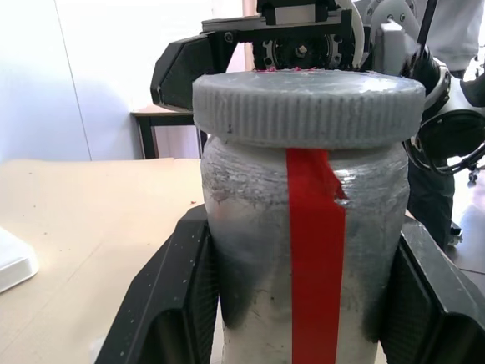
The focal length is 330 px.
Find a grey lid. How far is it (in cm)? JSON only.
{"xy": [320, 109], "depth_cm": 5.6}
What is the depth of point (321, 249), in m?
0.061
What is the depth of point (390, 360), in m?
0.074
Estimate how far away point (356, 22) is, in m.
0.154
